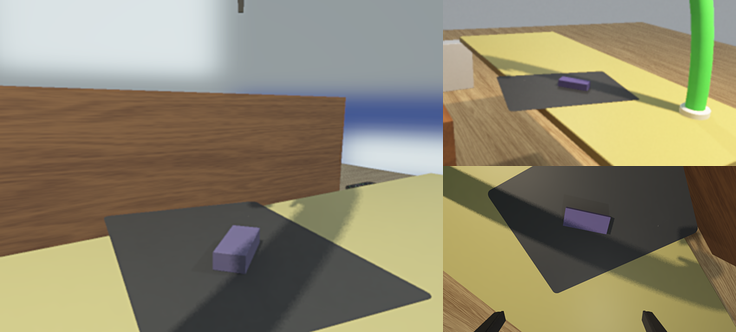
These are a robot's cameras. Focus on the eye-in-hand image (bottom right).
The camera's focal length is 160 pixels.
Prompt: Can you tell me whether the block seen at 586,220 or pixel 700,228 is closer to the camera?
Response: the block seen at 586,220

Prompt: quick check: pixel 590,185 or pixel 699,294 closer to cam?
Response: pixel 590,185

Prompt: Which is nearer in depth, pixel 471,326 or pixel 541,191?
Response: pixel 541,191

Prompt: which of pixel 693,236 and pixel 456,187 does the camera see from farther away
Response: pixel 693,236

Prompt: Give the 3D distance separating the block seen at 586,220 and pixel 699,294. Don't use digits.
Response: forty-one centimetres

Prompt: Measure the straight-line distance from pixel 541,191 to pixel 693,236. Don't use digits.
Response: one hundred sixteen centimetres

